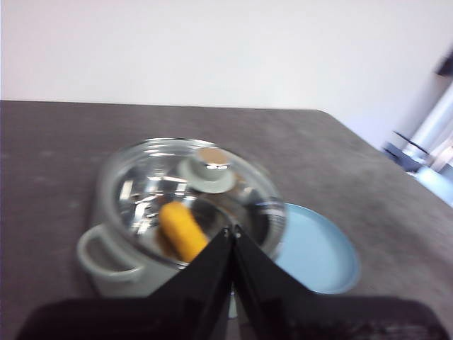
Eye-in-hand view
[INFO] measured fingertip distance to the steamer at x=141, y=191: 34.7 centimeters
[INFO] fingertip approach offset of the yellow corn at x=182, y=229: 27.3 centimeters
[INFO] side shift to align with the yellow corn at x=182, y=229: 6.9 centimeters to the left
